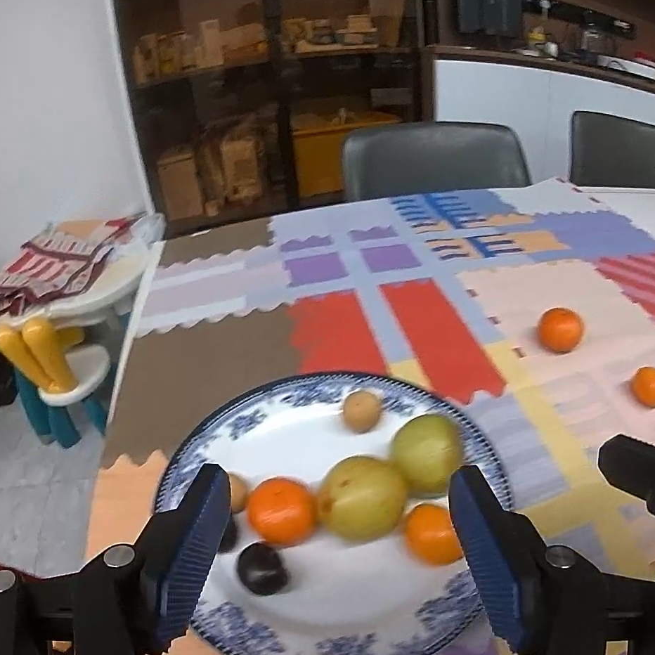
After a horizontal flip of the picture, would the large yellow-green fruit at (x=362, y=498) sit further to the right or left than the larger orange at (x=561, y=327)?
A) right
B) left
Answer:
A) right
If the picture were mirrored vertically, on which side of the large yellow-green fruit at (x=362, y=498) would the larger orange at (x=561, y=327) show up, right or left?
A) left
B) right
Answer:
B) right
